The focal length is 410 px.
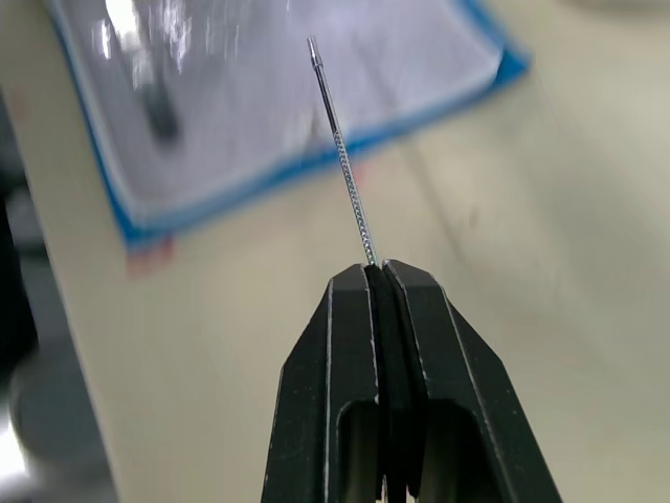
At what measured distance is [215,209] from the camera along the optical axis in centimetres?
16.4

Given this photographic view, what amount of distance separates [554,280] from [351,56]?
126 millimetres

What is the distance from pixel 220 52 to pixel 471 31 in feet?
0.367

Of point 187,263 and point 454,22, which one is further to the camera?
point 454,22

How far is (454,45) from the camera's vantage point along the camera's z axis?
180 mm

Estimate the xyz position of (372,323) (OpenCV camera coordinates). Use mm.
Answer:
(6, 13, 68)

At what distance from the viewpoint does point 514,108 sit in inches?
6.79

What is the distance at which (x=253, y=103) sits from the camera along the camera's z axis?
0.174m

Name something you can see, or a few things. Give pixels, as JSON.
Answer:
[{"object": "thin silver instrument", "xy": [345, 167]}]

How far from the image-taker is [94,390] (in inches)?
5.92

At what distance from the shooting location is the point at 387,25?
0.183 metres

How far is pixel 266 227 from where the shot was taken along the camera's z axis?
0.535 feet

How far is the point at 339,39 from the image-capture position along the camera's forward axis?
0.181m

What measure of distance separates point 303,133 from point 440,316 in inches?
4.83

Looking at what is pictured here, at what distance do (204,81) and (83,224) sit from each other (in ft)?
0.260

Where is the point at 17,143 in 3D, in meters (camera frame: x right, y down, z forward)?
(-0.139, -0.045, 0.176)
